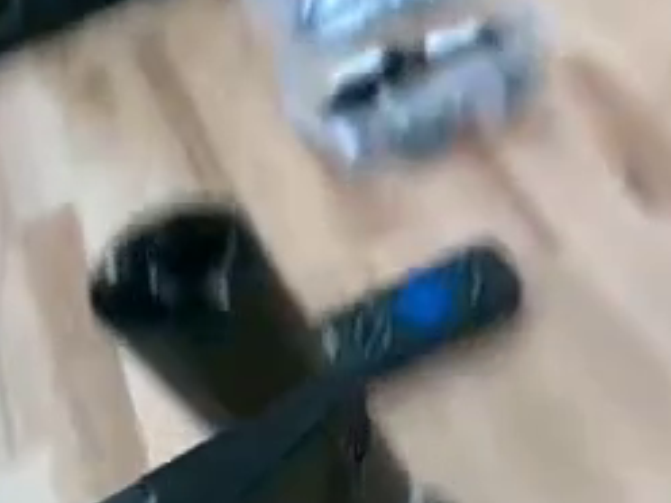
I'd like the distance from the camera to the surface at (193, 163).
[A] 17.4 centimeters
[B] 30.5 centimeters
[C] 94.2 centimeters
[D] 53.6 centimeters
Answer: [D] 53.6 centimeters
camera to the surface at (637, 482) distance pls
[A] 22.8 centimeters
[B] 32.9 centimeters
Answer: [B] 32.9 centimeters
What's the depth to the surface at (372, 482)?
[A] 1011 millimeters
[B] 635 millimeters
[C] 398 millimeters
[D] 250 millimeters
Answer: [D] 250 millimeters
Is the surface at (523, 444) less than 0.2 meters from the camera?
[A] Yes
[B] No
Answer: [B] No
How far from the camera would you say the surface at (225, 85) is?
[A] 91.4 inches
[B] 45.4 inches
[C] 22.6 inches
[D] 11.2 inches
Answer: [C] 22.6 inches
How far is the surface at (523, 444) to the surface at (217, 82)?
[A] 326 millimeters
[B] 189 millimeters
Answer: [A] 326 millimeters
